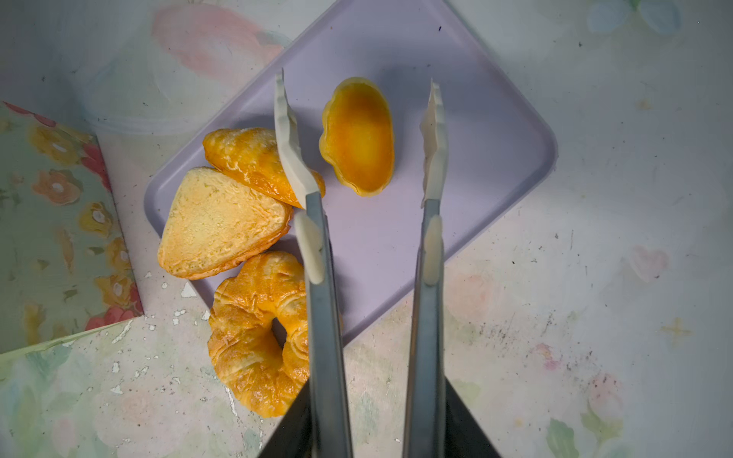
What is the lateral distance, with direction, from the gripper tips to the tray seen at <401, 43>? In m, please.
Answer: 0.034 m to the right.
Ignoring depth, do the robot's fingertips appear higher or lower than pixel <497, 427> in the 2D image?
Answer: Higher.
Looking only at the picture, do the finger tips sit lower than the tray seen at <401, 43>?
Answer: Yes.
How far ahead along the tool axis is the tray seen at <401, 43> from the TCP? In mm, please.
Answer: Approximately 271 mm.
